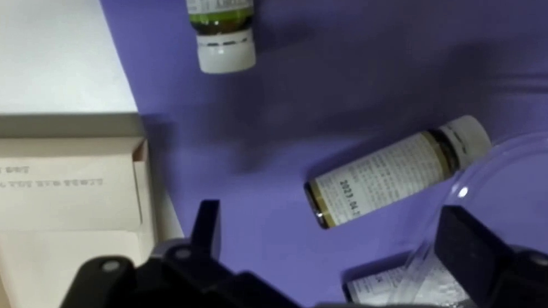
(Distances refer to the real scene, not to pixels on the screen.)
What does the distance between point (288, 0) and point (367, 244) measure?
0.13m

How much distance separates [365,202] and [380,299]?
2.55 inches

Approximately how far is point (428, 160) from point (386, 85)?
38mm

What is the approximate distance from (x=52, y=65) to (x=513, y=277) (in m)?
0.18

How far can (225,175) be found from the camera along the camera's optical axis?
19.4 cm

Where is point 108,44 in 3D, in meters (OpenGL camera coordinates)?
(-0.068, 0.045, -0.166)

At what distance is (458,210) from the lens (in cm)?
15.1

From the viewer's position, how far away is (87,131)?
7.05 inches

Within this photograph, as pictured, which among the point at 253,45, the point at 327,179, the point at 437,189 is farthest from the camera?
the point at 437,189

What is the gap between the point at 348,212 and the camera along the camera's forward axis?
0.590 feet

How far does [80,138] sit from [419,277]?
0.18 meters

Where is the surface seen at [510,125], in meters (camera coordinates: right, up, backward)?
(0.110, 0.013, -0.196)

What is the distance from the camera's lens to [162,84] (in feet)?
0.57

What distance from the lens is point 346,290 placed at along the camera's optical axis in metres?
0.21

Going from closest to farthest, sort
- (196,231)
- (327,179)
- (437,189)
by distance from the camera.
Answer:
(196,231) → (327,179) → (437,189)

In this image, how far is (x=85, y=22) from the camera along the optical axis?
0.16 m

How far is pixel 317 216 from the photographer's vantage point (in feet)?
0.59

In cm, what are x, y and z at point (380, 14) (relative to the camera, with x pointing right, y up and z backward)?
(4.3, 5.7, -17.1)

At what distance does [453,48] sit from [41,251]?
8.56 inches

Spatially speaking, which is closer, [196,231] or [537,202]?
[196,231]

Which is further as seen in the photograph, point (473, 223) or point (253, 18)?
point (253, 18)

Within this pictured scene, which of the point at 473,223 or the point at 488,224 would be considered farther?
the point at 488,224

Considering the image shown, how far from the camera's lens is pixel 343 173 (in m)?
0.18
